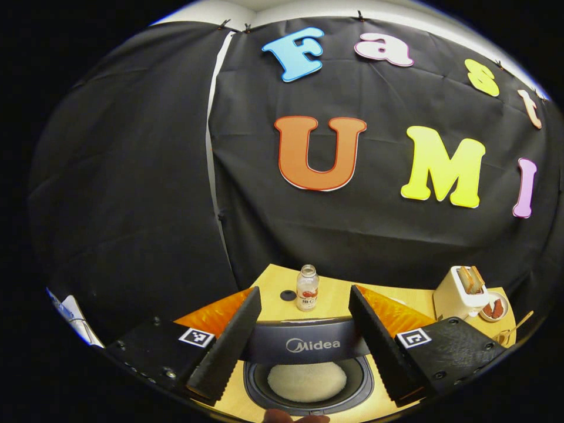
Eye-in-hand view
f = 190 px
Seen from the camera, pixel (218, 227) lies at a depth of 86.0cm.
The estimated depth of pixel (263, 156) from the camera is 68.3cm.
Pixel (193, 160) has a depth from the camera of 69.0cm.
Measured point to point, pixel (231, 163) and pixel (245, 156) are 6.6cm apart.
